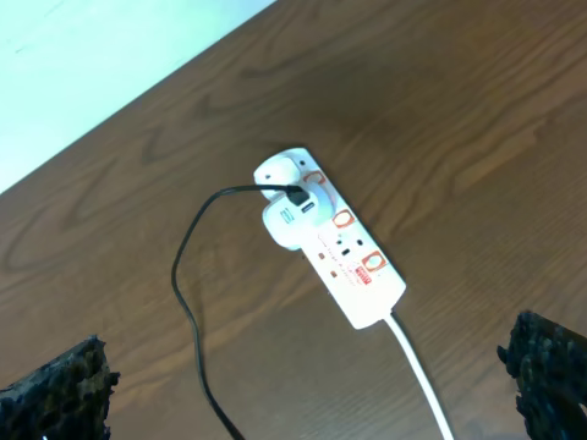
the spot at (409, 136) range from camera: 44.5 centimeters
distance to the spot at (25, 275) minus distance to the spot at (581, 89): 10.4 centimeters
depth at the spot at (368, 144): 45.3 centimeters
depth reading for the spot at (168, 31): 49.1 centimeters
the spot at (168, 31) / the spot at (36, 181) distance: 28.1 centimeters
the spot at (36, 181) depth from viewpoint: 55.4 centimeters
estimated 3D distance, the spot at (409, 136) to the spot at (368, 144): 4.6 centimeters
